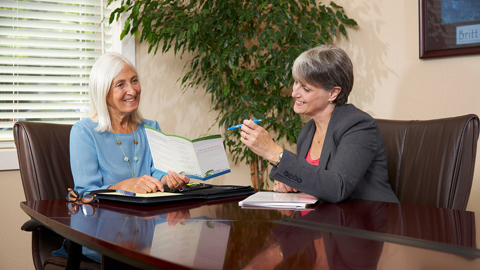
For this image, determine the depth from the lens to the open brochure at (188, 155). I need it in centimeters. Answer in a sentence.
Along the camera's viewing axis, the open brochure at (188, 155) is 217.9cm out.

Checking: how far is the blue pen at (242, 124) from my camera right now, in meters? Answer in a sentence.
Relative to the camera, the blue pen at (242, 124) sits at a depth of 2.122m.

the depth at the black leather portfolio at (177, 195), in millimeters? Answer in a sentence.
From where the picture was taken, the black leather portfolio at (177, 195) is about 2019mm away.

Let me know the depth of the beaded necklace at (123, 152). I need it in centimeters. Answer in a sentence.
The beaded necklace at (123, 152) appears at a camera distance of 244.4cm.

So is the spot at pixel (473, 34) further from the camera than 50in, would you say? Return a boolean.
True

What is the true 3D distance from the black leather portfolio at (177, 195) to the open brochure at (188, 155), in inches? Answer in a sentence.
Going straight from the black leather portfolio at (177, 195) to the open brochure at (188, 155) covers 8.5in.

